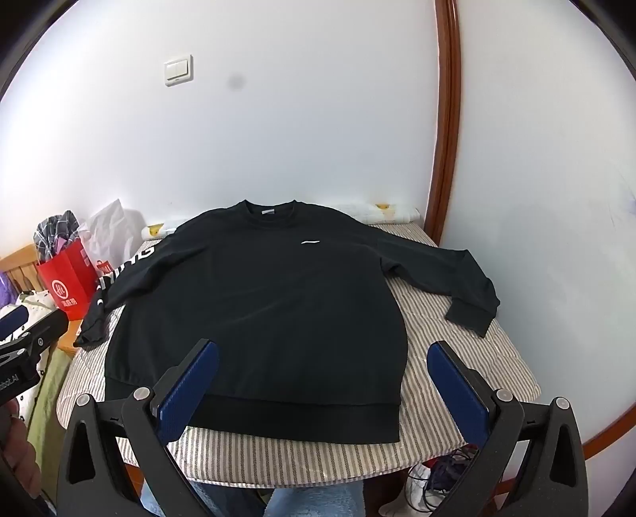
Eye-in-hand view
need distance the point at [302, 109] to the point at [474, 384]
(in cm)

approximately 71.2 cm

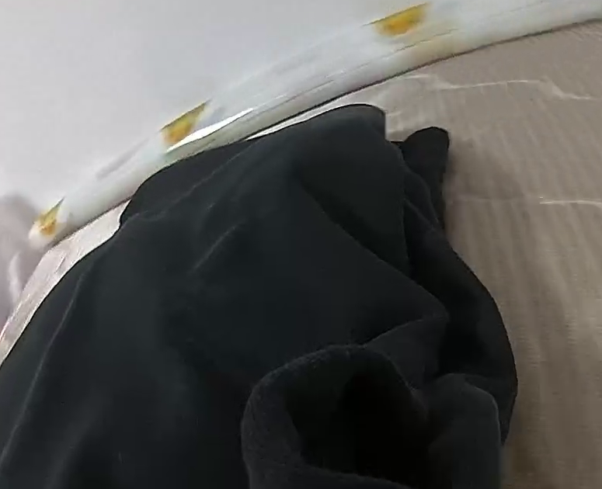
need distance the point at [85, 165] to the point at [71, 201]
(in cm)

approximately 5.1 cm

